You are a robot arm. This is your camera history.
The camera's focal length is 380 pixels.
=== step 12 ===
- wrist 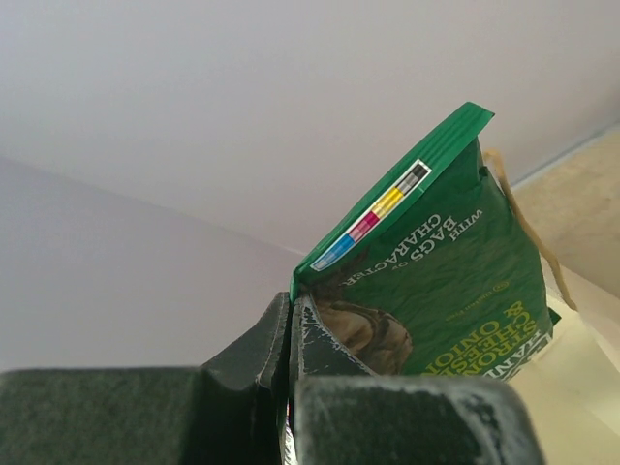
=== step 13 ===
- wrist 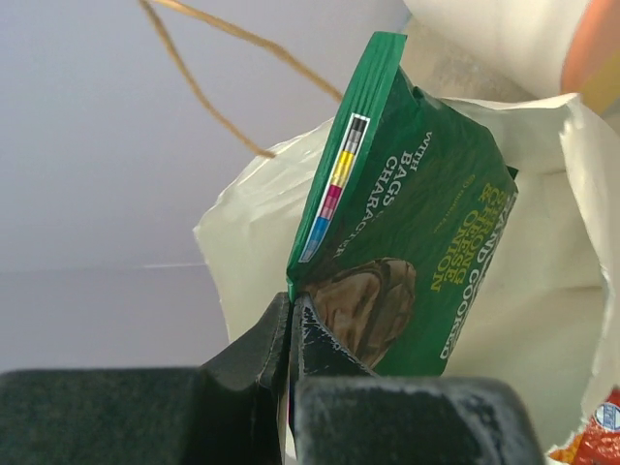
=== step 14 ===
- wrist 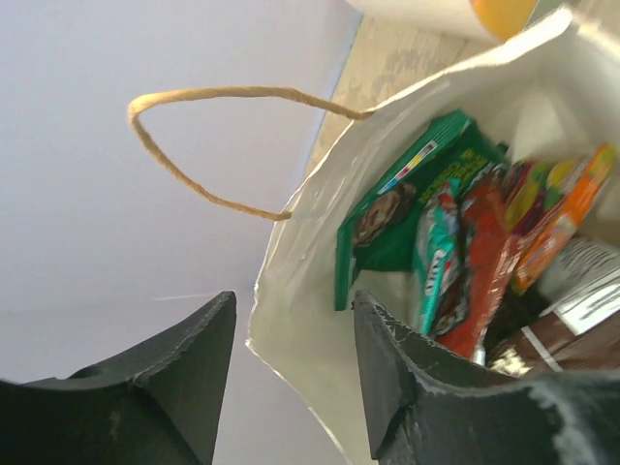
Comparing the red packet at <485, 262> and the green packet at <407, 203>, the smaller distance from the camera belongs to the red packet.
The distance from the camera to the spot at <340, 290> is 32.5 cm.
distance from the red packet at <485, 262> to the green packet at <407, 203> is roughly 14.2 cm
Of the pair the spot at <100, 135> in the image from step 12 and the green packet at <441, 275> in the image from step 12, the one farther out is the spot at <100, 135> in the image from step 12.
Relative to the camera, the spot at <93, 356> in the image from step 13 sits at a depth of 44.5 cm.
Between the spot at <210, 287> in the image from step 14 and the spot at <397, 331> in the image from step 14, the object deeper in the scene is the spot at <210, 287> in the image from step 14.
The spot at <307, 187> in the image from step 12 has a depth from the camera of 52.1 cm.
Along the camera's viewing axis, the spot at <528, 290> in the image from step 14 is 31.1 cm out.
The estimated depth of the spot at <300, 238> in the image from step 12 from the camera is 62.7 cm.
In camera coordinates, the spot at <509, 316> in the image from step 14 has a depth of 28.4 cm.
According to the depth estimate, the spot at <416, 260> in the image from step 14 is 39.0 cm from the camera.
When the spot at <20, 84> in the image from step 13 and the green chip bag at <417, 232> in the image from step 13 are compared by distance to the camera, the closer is the green chip bag at <417, 232> in the image from step 13.
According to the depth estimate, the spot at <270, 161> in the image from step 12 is 47.1 cm from the camera.
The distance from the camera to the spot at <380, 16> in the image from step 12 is 33.9 cm.
